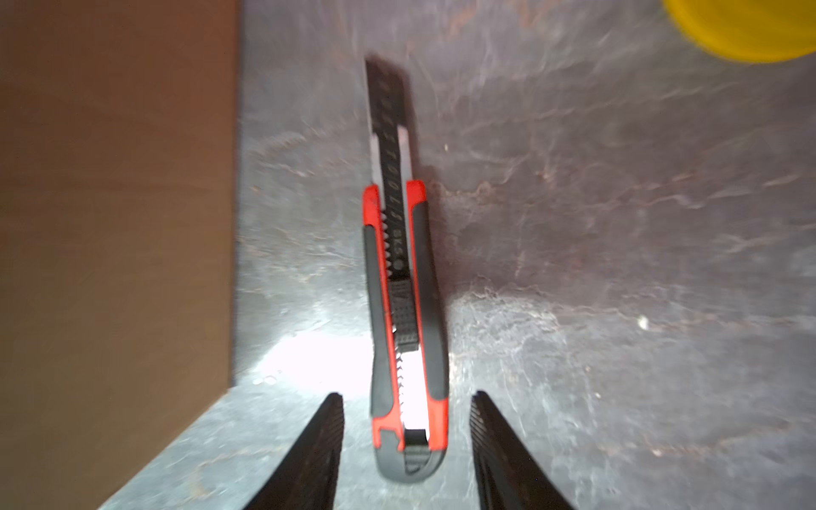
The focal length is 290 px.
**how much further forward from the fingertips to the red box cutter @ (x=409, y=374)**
Something like 3.8 centimetres.

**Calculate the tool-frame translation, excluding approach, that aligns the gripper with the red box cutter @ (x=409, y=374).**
It's 0.5 centimetres to the right and 2.7 centimetres down in the gripper's frame.

